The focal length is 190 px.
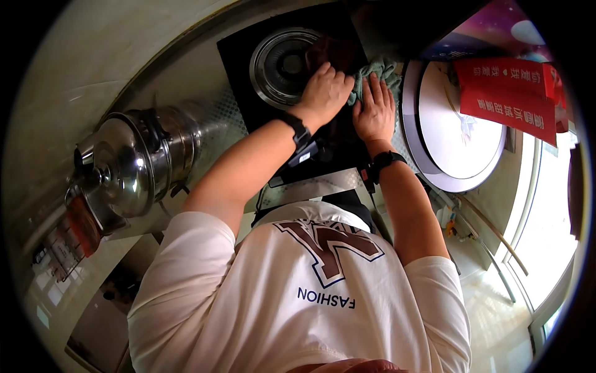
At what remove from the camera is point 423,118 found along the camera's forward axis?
0.35 meters

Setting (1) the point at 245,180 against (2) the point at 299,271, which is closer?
(2) the point at 299,271

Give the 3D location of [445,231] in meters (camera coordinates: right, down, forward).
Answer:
(0.802, 0.197, 0.745)

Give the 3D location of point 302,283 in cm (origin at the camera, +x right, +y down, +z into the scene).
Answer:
(1.0, 9.2, 18.0)

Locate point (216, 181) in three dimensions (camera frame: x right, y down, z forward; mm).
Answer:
(-102, -16, 242)

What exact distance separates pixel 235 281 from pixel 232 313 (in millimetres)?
38

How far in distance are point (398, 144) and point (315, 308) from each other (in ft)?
1.37

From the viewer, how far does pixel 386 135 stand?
0.36m

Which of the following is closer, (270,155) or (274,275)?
(274,275)

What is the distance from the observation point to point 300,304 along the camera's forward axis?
166 millimetres

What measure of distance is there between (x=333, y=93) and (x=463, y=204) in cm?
81.1

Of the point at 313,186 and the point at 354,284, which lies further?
the point at 313,186

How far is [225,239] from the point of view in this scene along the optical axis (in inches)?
8.17

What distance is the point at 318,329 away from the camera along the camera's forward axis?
0.465 ft

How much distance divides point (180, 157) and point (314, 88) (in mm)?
350

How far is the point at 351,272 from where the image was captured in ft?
0.64

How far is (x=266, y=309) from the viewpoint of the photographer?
153 millimetres

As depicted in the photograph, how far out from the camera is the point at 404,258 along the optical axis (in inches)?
8.83

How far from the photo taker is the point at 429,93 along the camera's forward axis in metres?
0.32

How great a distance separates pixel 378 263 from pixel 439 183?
402 mm

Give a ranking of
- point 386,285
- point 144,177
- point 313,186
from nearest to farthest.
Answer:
point 386,285, point 144,177, point 313,186

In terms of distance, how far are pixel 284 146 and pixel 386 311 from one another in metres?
0.27

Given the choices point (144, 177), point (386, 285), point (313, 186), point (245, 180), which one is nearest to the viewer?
point (386, 285)
